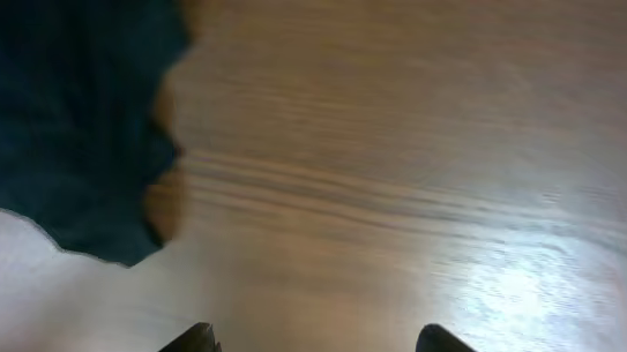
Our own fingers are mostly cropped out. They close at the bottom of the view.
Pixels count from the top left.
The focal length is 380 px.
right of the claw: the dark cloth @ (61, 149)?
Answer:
No
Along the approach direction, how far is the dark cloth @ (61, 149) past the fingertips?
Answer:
It's 16.2 centimeters.
